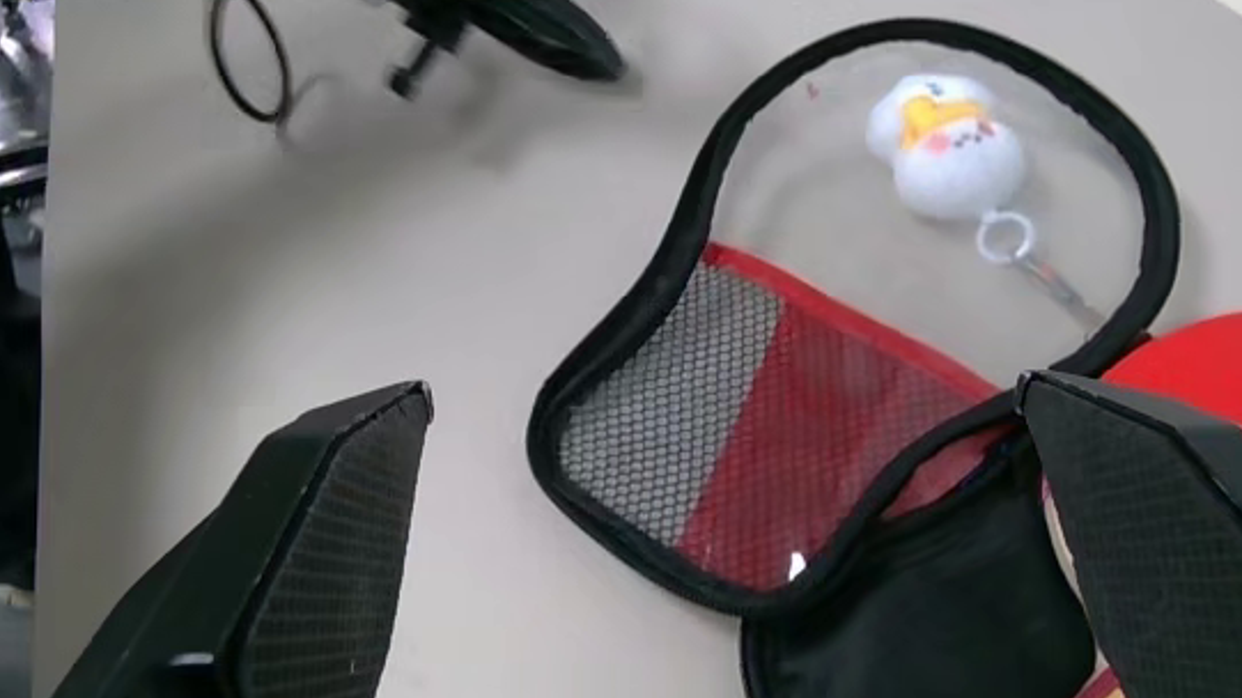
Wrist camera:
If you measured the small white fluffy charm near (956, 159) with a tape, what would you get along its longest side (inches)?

Measured end to end, the small white fluffy charm near (956, 159) is approximately 2.7in.

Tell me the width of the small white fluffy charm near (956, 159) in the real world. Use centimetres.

To fit around the small white fluffy charm near (956, 159), the fingers should spread 4.4cm.

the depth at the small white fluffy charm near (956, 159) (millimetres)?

From the viewpoint of this photo, the small white fluffy charm near (956, 159) is 362mm away.

